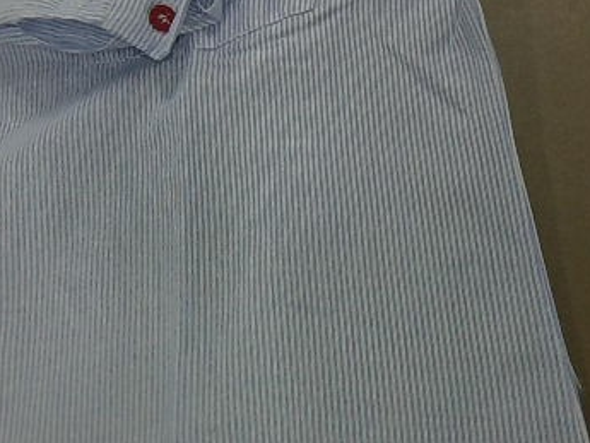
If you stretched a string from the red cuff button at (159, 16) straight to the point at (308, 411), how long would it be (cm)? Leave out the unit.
19.4
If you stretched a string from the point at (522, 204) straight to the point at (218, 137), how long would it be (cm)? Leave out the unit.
13.8
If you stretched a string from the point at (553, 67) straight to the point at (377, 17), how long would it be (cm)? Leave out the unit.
8.4
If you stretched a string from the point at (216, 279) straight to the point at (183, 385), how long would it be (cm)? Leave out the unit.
4.5
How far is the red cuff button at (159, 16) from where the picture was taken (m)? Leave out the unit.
0.374
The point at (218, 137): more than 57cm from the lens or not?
nope
